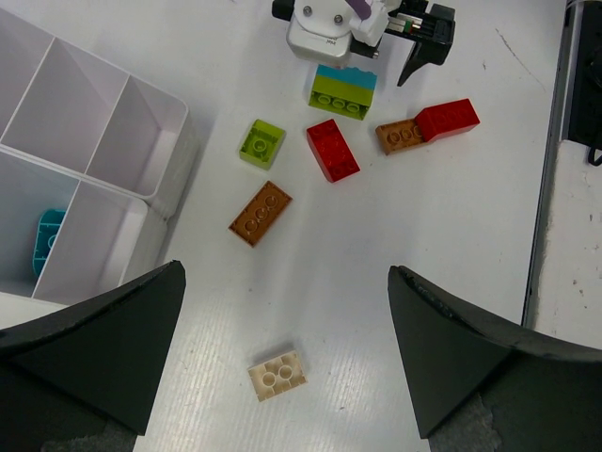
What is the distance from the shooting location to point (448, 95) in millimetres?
426

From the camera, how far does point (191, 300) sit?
0.355 m

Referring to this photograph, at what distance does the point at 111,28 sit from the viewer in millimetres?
403

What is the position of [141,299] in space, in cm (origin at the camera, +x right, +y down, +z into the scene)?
(-4.8, 2.2, 11.2)

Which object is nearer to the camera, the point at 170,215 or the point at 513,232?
the point at 170,215

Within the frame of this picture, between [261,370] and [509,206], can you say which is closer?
[261,370]

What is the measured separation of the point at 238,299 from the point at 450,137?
293 millimetres

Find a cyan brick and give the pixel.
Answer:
(47, 240)

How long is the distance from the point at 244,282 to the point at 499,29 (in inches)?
17.07

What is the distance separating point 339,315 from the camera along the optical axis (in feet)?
1.199

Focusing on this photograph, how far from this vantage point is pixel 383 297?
14.70 inches

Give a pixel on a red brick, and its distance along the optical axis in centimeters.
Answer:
[332,150], 37.9 centimeters

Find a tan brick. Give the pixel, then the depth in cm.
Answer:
(277, 374), 33.1 cm

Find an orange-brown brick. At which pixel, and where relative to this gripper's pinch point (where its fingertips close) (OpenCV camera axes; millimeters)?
[260,213], offset (-34, -33, 223)

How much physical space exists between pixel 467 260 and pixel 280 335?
212 millimetres

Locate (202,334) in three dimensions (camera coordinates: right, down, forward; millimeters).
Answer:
(-92, 101, 350)

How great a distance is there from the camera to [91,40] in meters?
0.398

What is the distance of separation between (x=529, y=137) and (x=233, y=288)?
0.377 metres

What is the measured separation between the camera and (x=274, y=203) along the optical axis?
37.5 centimetres

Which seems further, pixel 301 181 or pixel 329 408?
pixel 301 181

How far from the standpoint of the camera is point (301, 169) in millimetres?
392

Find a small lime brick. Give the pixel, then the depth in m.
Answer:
(261, 143), 0.377 m
